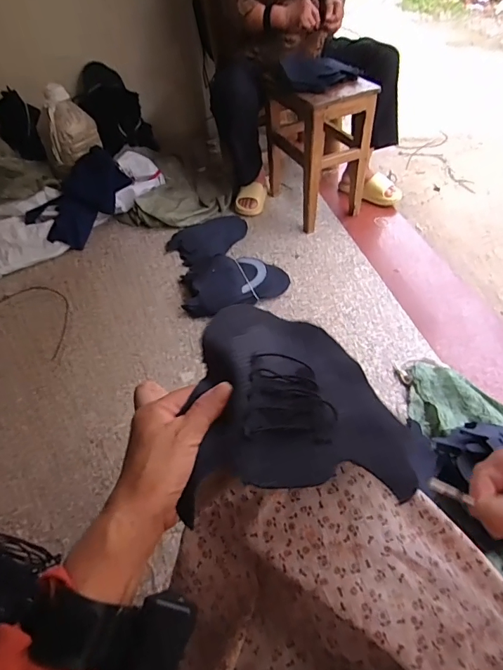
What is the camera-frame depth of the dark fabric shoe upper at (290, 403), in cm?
36.9
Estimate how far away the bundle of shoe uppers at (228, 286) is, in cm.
126.0
